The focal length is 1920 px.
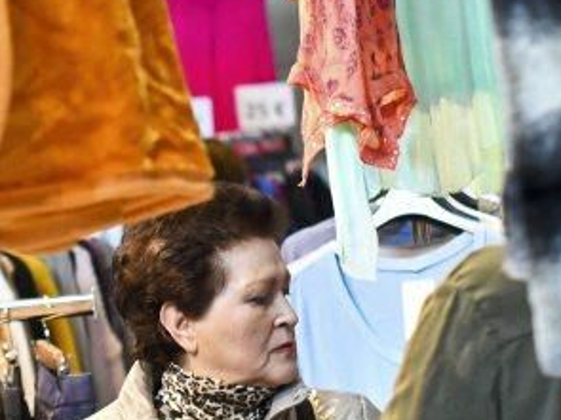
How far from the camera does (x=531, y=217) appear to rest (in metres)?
1.41

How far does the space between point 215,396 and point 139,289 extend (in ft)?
1.09

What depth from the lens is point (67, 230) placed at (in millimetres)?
1953

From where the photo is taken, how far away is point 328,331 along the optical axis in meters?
4.61

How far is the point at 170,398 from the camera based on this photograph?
3887mm

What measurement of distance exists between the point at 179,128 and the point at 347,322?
265 centimetres

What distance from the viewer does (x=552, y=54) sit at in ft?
4.68

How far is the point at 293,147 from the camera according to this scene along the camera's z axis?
6.75 meters

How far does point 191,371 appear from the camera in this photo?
3.93 m

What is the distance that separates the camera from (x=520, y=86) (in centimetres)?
142

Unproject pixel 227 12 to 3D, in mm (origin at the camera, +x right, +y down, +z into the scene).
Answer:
(-178, -658, 6420)

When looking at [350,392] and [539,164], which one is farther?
[350,392]

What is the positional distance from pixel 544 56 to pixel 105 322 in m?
4.07

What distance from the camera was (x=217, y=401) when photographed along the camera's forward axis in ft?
12.6

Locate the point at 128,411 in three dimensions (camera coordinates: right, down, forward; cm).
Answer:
(-30, 40, 379)

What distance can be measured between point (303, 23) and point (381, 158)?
0.97ft

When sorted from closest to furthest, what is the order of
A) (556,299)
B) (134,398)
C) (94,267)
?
1. (556,299)
2. (134,398)
3. (94,267)

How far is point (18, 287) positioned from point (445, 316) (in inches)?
123

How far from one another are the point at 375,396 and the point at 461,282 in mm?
2176

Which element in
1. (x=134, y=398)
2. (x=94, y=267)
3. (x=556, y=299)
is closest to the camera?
(x=556, y=299)

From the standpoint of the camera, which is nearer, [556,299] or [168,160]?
[556,299]

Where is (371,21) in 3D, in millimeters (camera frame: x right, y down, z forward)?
(165, -343, 3540)

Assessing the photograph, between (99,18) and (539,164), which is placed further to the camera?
(99,18)
